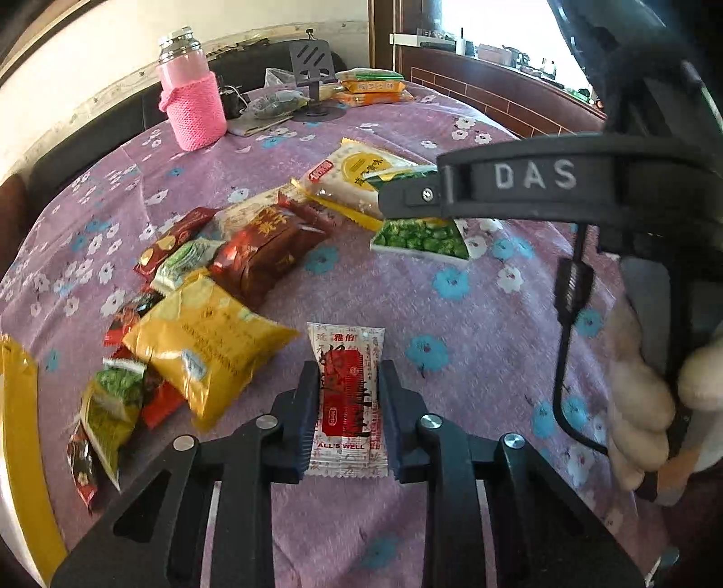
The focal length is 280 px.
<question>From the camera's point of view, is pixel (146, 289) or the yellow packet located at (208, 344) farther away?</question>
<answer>pixel (146, 289)</answer>
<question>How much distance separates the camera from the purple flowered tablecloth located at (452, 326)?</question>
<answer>141 mm</answer>
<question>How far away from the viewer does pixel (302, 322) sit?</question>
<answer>145 mm</answer>
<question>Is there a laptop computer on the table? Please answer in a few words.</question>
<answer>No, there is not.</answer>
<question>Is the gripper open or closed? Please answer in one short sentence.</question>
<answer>The gripper is partly open, with its jaws on either side of a small packet.</answer>
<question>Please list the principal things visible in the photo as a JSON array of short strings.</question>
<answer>["purple flowered tablecloth", "assorted snack packets", "bottle in a pink knitted sleeve", "black spatula-like object", "black gripper", "hand", "black cable"]</answer>
